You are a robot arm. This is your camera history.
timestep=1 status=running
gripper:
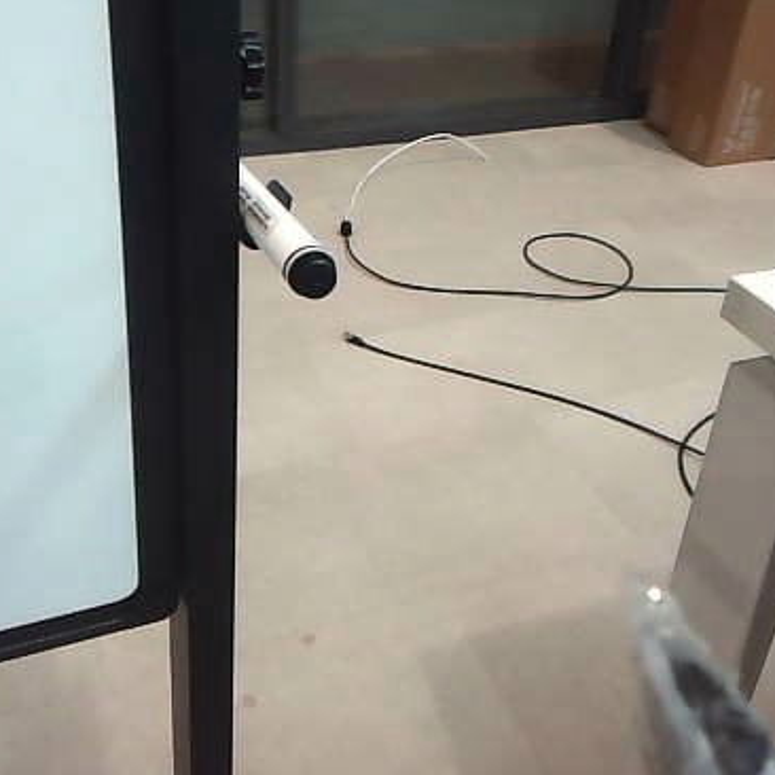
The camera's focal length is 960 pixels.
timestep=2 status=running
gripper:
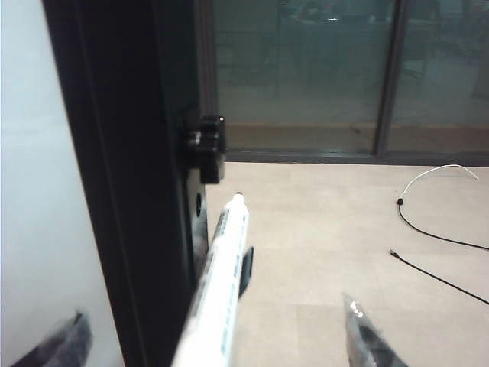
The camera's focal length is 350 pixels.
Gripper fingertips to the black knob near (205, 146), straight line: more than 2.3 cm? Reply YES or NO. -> YES
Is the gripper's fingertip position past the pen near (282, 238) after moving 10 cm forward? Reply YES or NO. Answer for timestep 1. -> NO
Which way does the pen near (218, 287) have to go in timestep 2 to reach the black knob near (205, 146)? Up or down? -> up
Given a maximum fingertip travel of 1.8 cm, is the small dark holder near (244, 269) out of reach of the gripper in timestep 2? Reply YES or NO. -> YES
